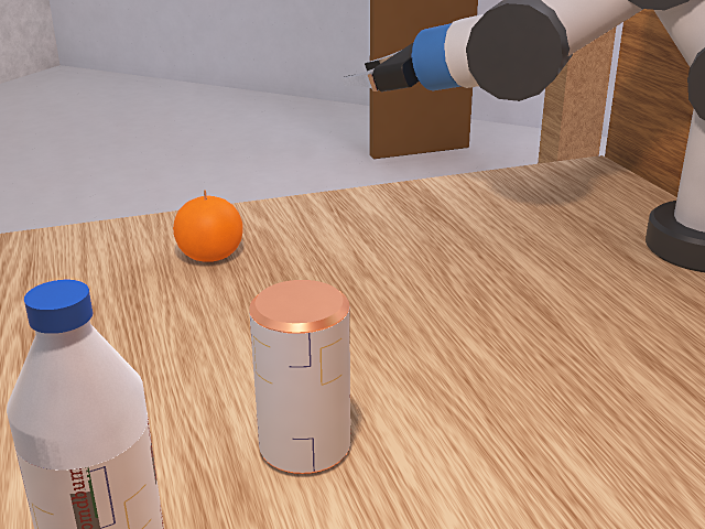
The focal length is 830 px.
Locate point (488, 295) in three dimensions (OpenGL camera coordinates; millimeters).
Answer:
(131, -30, -802)

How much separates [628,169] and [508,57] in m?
0.419

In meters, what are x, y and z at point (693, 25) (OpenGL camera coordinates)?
(0.315, 0.220, -0.770)

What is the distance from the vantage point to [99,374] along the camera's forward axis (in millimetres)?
409

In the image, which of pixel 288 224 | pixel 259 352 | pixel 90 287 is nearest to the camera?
pixel 259 352

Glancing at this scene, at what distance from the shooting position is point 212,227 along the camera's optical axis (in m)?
0.830

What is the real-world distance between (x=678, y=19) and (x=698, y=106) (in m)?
0.083

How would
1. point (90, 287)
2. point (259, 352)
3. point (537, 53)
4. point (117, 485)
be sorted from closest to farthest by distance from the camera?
point (117, 485) → point (259, 352) → point (537, 53) → point (90, 287)

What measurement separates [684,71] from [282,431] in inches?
27.73

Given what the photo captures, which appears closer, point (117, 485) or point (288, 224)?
point (117, 485)

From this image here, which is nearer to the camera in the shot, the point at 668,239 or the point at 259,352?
the point at 259,352

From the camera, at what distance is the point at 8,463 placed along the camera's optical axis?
59.1cm

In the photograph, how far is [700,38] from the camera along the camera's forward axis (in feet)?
2.535

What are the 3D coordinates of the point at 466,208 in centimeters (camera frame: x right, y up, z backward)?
(13.5, 6.6, -99.0)

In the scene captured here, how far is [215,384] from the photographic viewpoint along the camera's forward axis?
0.675m

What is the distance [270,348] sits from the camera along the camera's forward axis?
53.3 centimetres

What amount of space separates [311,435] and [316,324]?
85 mm

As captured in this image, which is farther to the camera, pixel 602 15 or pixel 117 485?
pixel 602 15

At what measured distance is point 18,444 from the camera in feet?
1.358

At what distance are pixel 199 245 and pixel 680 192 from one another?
19.53 inches

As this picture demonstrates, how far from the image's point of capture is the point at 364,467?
58.4cm

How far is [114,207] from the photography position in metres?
2.866

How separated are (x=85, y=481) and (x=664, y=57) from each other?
2.862 ft
